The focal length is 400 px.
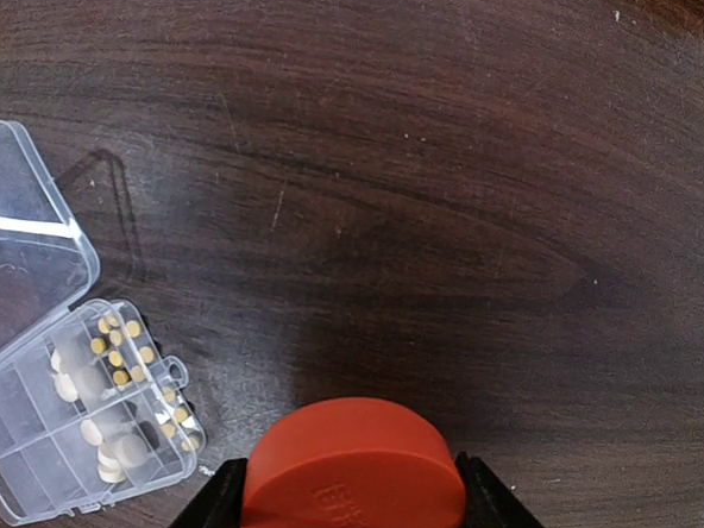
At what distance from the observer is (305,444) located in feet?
0.24

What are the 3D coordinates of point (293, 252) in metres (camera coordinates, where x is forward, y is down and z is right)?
(0.122, -0.003, -0.018)

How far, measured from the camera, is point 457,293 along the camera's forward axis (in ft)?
0.40

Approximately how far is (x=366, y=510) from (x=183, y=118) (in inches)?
4.92

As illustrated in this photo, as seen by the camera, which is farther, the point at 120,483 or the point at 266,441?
the point at 120,483

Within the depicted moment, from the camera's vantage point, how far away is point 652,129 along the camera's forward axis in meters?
0.12

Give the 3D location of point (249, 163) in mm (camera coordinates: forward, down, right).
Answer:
(121, -31, -32)

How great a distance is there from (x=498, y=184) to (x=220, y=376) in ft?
0.36

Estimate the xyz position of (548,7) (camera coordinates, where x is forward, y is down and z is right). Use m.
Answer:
(0.116, -0.094, 0.073)

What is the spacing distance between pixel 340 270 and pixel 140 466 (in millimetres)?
97

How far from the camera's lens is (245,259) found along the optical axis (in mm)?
122

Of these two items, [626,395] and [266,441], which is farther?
[626,395]

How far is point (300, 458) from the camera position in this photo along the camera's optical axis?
69 mm

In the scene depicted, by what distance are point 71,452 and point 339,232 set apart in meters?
0.13

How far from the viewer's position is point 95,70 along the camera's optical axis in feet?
0.39

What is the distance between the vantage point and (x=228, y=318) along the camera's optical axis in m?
0.12

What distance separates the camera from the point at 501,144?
0.12m

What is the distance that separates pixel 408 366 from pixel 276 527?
0.07 m

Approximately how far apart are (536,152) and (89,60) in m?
0.17

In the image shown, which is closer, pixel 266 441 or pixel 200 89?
pixel 266 441

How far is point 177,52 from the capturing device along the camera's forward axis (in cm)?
11.9
